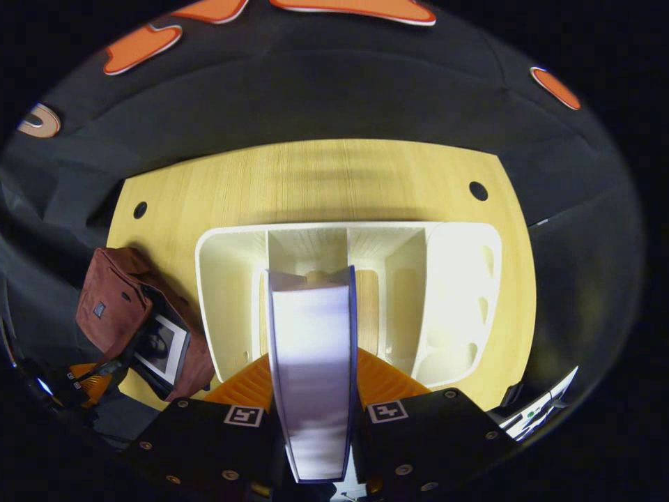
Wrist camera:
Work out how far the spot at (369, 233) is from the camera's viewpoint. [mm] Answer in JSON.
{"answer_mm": 239}
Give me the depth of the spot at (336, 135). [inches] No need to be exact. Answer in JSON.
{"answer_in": 16}
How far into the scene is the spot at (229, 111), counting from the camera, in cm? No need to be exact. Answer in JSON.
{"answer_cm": 27}
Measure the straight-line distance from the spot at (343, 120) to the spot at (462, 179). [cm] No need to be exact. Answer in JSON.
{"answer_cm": 30}
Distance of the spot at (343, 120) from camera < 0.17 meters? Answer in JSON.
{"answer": false}
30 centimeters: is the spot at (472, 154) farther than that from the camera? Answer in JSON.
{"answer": true}
